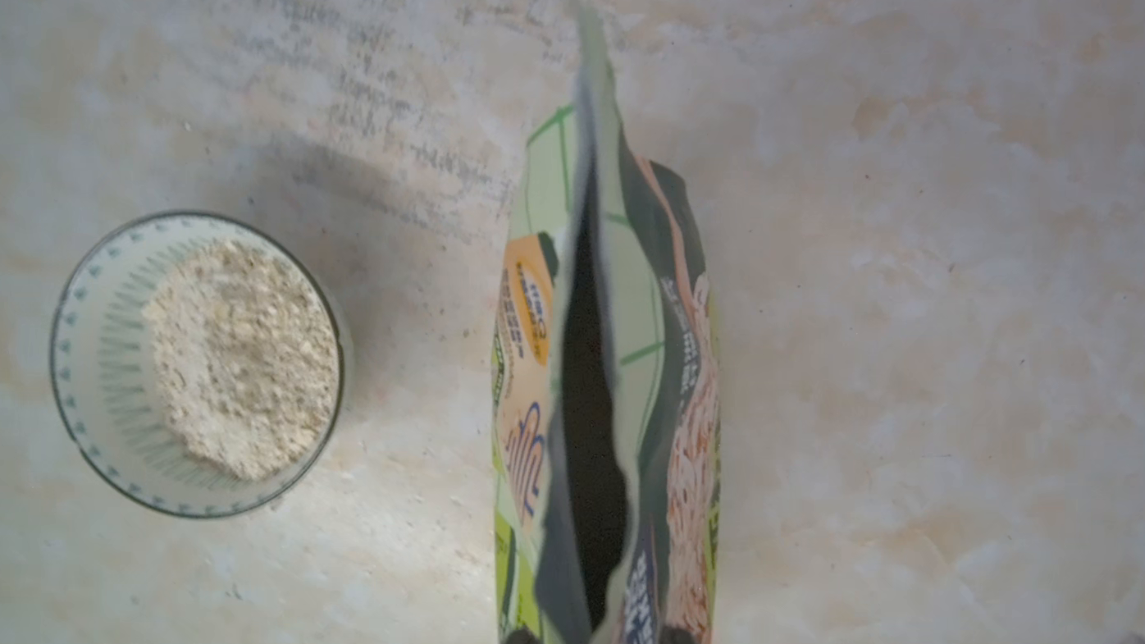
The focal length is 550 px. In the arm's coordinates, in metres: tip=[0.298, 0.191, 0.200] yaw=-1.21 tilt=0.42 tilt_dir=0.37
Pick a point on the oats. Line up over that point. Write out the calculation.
Oats: pixel (241, 357)
Going straight down, the gripper lands at: (614, 637)
Offset right in the image ~ -0.158 m
Offset up in the image ~ 0.031 m
Image right, in the arm's axes = (cos(yaw), sin(yaw)) = (cos(-1.21), sin(-1.21)) = (0.353, -0.936)
Image up, in the arm's axes = (-sin(yaw), cos(yaw)) = (0.936, 0.353)
Move = offset right * image right + offset up * image up = -0.158 * (0.353, -0.936) + 0.031 * (0.936, 0.353) = (-0.027, 0.159) m
Goal = tip + move = (0.298, 0.191) + (-0.027, 0.159) = (0.271, 0.350) m
Distance to move = sqrt((-0.027)**2 + 0.159**2) = 0.161 m
Lined up before the move (within 0.02 m)? 0.161 >= 0.02, so no
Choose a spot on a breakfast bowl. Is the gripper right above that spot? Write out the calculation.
Breakfast bowl: pixel (87, 349)
Going straight down, the gripper lands at: (614, 637)
Offset right in the image ~ -0.214 m
Offset up in the image ~ 0.035 m
Image right, in the arm's axes = (cos(yaw), sin(yaw)) = (cos(-1.21), sin(-1.21)) = (0.353, -0.936)
Image up, in the arm's axes = (-sin(yaw), cos(yaw)) = (0.936, 0.353)
Move = offset right * image right + offset up * image up = -0.214 * (0.353, -0.936) + 0.035 * (0.936, 0.353) = (-0.043, 0.213) m
Goal = tip + move = (0.298, 0.191) + (-0.043, 0.213) = (0.255, 0.404) m
Distance to move = sqrt((-0.043)**2 + 0.213**2) = 0.217 m
Lined up (within 0.02 m)? 0.217 >= 0.02, so no
